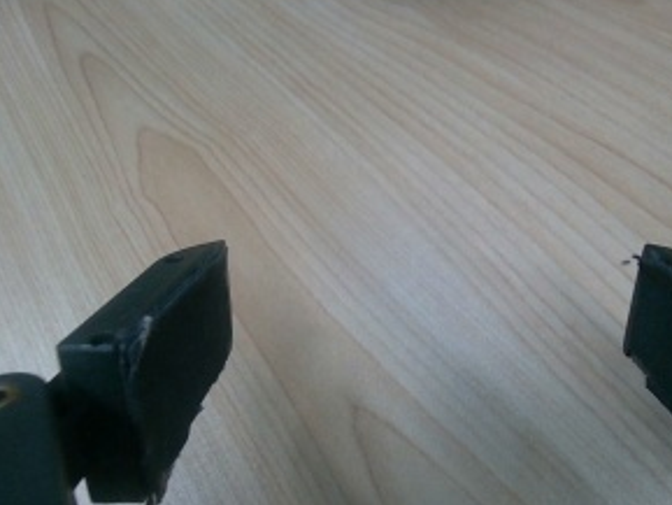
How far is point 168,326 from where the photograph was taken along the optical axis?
74 mm

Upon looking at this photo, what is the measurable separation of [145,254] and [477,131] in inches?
4.69

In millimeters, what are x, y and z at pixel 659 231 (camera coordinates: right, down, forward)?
(101, -7, 149)

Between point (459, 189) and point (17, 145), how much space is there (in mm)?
154

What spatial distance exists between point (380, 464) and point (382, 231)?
0.222ft

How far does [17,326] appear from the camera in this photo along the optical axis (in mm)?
143

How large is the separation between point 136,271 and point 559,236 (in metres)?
0.127

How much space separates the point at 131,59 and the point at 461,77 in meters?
0.135

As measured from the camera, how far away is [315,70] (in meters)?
0.204

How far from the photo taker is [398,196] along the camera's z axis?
163 mm

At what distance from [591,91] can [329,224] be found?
0.120 m

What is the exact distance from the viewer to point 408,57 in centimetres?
20.7

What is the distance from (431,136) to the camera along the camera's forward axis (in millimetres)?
179

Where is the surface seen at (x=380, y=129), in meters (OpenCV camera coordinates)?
(0.016, -0.045, 0.182)

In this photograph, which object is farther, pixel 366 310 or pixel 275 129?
pixel 275 129

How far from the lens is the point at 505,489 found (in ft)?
0.363

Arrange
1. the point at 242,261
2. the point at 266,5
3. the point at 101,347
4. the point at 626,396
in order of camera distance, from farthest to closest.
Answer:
the point at 266,5
the point at 242,261
the point at 626,396
the point at 101,347

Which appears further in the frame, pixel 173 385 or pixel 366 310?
pixel 366 310

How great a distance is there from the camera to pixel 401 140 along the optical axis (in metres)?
0.178

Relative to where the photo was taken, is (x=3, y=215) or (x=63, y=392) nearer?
(x=63, y=392)

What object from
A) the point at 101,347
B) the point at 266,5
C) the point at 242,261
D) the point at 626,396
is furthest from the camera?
the point at 266,5

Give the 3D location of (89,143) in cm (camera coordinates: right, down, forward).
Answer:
(-8.6, -3.8, 18.4)

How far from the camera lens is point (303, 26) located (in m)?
0.223
